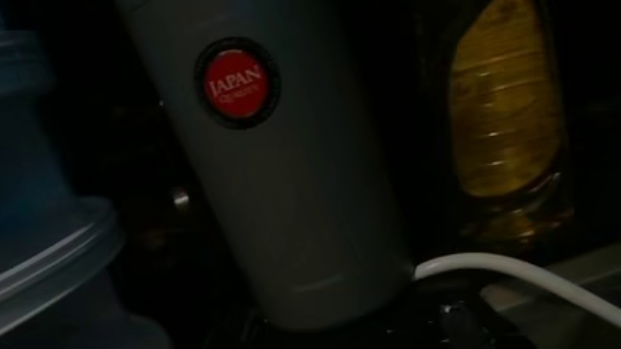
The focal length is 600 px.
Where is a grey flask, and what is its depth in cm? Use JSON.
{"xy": [263, 129], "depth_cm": 32.7}
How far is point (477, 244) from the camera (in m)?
0.430
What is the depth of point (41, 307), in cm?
27.8
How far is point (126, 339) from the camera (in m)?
0.408
